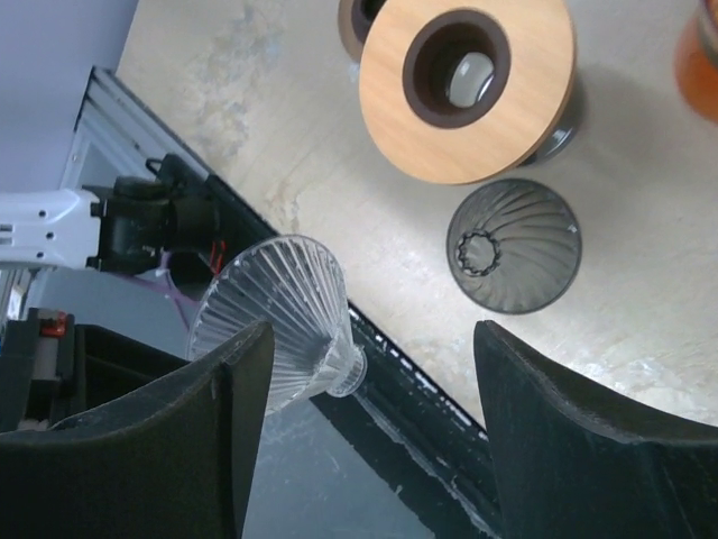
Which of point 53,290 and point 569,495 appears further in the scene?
point 53,290

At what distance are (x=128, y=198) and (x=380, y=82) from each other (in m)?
0.280

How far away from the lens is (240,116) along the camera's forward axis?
1.762 ft

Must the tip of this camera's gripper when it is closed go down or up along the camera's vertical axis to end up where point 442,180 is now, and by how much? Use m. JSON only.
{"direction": "up", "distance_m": 0.066}

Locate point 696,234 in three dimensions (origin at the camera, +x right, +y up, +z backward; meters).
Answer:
(0.229, 0.024, -0.319)

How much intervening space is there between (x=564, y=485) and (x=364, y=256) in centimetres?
39.5

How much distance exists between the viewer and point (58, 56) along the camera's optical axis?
0.630 m

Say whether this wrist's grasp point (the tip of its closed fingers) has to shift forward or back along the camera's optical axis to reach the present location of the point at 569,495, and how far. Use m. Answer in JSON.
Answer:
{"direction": "back", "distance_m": 0.076}

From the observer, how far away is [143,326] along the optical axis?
2.161 ft

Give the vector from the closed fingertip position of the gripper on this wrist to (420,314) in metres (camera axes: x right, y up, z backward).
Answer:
(0.051, -0.024, -0.291)

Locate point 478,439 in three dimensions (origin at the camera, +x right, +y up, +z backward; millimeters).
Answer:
(104, -147, -415)

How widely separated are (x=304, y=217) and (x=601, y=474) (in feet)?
1.493

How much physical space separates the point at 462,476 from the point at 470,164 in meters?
0.296

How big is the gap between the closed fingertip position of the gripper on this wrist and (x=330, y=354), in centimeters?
10.0

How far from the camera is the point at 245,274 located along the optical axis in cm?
26.2

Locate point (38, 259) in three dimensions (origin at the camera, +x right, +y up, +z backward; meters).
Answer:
(-0.262, 0.008, -0.406)

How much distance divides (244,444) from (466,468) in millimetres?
358

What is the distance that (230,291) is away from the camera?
0.262 m

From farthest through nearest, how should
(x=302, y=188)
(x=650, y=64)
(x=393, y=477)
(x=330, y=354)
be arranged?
(x=302, y=188)
(x=393, y=477)
(x=650, y=64)
(x=330, y=354)

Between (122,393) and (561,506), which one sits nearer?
(561,506)

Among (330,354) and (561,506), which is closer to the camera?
(561,506)

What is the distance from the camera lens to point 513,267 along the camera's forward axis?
0.386 metres

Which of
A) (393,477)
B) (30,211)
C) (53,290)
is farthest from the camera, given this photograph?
(53,290)

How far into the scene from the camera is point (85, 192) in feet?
1.409

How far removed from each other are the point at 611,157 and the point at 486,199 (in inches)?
3.79

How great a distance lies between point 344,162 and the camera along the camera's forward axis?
0.469 metres

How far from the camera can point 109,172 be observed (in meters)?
0.677
